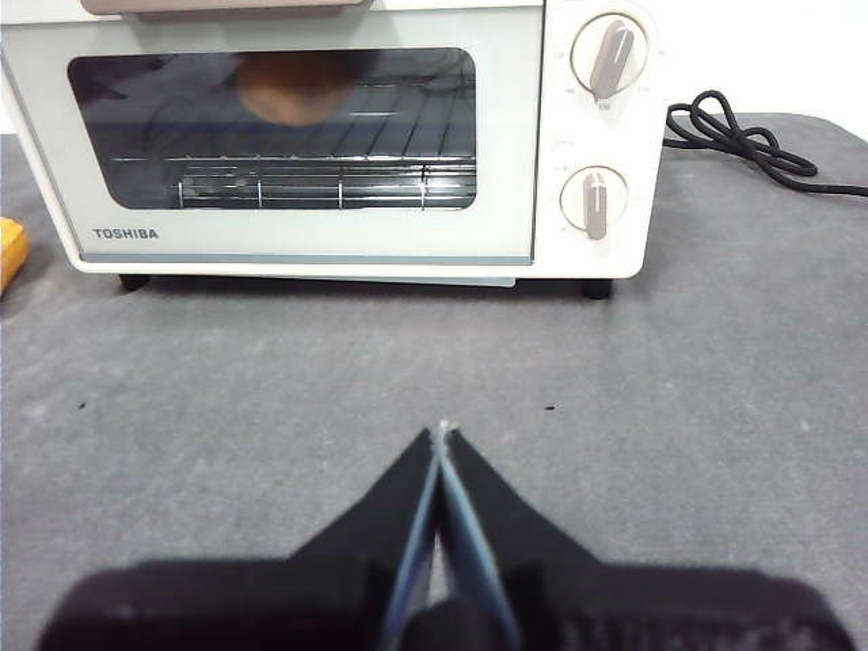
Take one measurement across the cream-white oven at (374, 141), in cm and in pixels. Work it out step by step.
Physical size ≈ 35.7 cm
Edge pixels: (22, 141), (659, 141)
Size in pixels = 659 − 22 = 637 px
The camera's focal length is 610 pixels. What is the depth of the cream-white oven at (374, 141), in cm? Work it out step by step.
Depth = focal length × physical size ÷ size in pixels = 610 × 35.7 ÷ 637 = 34.2 cm
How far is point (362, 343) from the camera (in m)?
0.36
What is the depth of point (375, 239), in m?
0.37
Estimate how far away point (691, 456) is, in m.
0.28
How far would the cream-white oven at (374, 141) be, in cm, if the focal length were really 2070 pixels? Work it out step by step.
Depth = focal length × physical size ÷ size in pixels = 2070 × 35.7 ÷ 637 = 116.0 cm
